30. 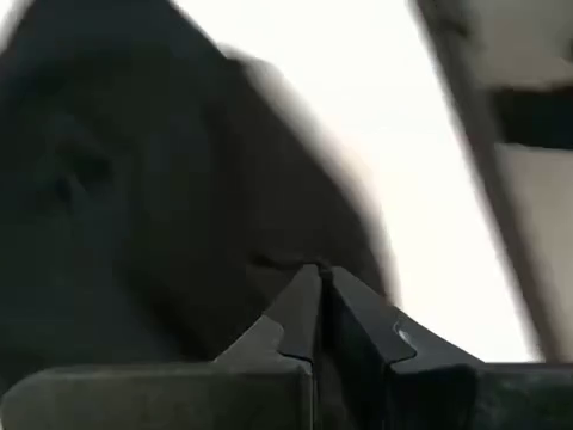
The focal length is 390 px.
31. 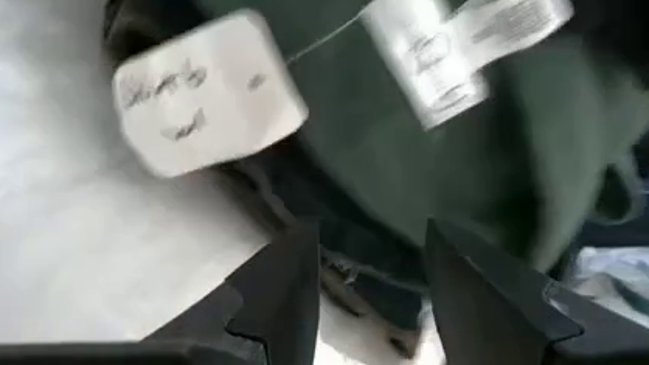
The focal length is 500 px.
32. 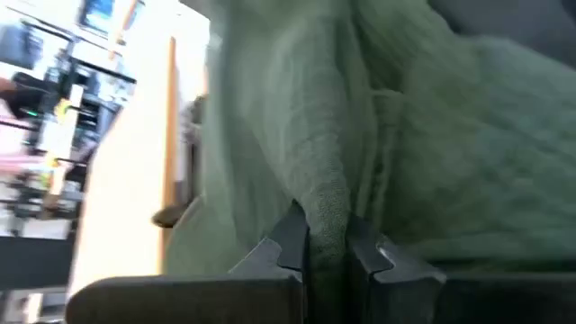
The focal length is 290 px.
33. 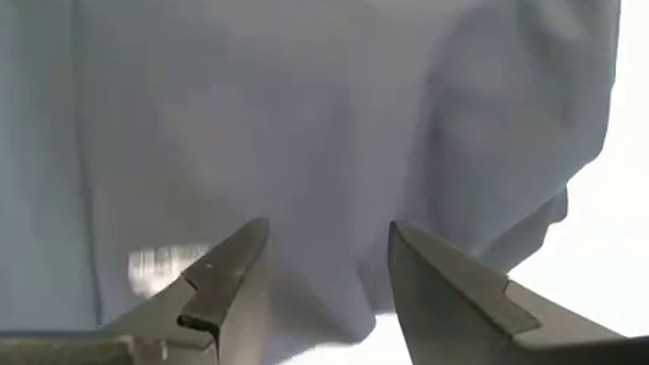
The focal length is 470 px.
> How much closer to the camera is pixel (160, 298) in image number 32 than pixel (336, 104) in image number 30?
191mm
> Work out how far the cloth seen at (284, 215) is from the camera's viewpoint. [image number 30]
approximately 226mm
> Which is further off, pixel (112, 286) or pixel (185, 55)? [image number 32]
pixel (185, 55)
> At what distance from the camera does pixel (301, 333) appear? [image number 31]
approximately 80mm
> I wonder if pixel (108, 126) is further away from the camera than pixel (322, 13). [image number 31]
yes
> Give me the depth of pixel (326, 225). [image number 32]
approximately 88mm
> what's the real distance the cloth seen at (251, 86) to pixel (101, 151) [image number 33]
approximately 68mm
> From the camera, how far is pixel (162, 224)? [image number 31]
approximately 191mm
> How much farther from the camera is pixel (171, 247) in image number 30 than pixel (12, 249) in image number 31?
72mm
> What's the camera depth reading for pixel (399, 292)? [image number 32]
approximately 45mm
